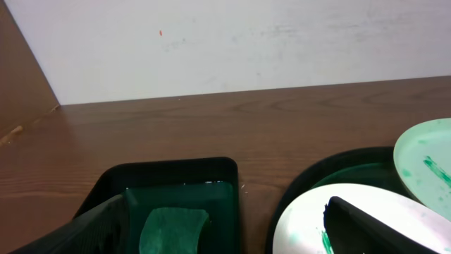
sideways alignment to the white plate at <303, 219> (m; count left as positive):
-0.085
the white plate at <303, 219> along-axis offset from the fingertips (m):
0.112
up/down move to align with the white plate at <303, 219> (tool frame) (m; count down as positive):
0.131
